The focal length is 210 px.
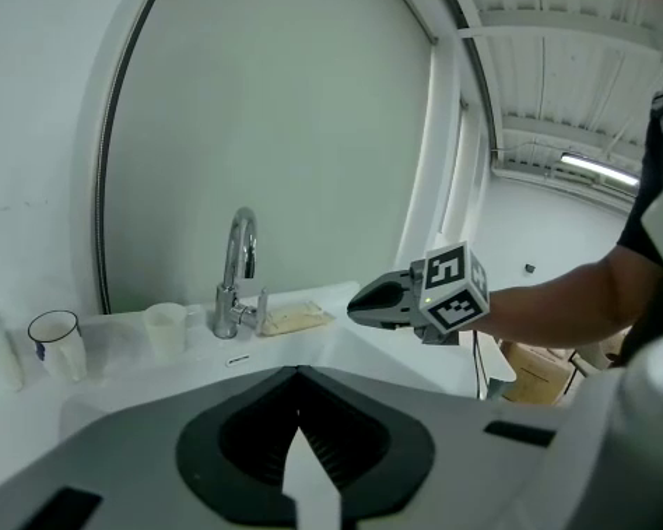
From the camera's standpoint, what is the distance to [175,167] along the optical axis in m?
0.381

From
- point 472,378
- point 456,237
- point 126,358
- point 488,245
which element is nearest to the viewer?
point 126,358

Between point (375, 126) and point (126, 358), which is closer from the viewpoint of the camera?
point (126, 358)

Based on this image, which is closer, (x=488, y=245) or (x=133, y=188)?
(x=133, y=188)

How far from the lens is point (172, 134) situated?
35.0 cm

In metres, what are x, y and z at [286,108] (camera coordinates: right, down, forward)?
(-0.122, -0.479, 0.542)

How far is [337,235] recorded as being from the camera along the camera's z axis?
3.044 feet

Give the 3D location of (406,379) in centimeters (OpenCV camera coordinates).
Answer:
(17.6, 25.9, 45.2)

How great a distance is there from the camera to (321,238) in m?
0.847

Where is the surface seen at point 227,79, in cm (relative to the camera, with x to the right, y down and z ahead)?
(-24.6, -48.2, 38.7)

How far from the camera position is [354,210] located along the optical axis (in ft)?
3.154

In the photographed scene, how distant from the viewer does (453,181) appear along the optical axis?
211.7 cm

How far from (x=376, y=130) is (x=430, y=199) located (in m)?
0.660

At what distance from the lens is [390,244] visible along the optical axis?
1379mm

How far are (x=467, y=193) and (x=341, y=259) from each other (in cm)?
190.4

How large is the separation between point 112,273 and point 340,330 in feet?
1.971

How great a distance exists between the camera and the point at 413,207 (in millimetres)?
1431

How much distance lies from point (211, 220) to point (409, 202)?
128.8 cm

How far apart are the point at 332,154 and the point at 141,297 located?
78.1cm

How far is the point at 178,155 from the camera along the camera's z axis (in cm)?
37.7

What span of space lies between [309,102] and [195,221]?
53.6cm

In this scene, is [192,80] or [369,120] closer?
[192,80]

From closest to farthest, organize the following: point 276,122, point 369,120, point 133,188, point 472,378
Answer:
point 133,188 → point 472,378 → point 276,122 → point 369,120
